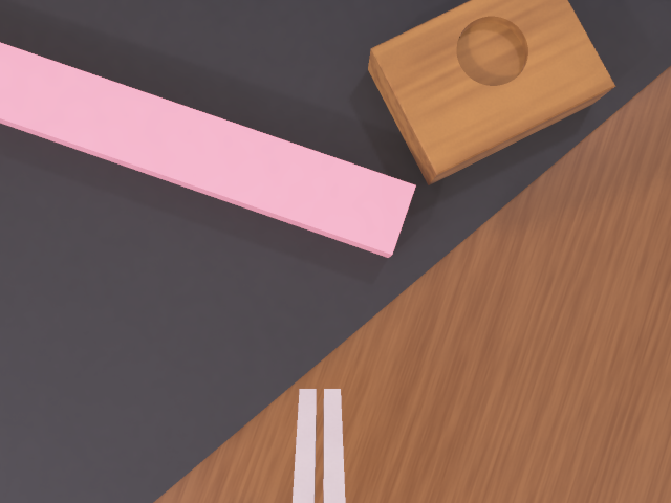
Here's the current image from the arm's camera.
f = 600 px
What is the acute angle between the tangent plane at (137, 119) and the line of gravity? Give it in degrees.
90

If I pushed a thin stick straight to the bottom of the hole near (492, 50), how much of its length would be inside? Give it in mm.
5

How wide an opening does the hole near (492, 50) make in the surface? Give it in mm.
25

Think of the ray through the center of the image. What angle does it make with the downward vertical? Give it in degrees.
5

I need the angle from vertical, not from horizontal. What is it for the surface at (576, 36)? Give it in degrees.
90

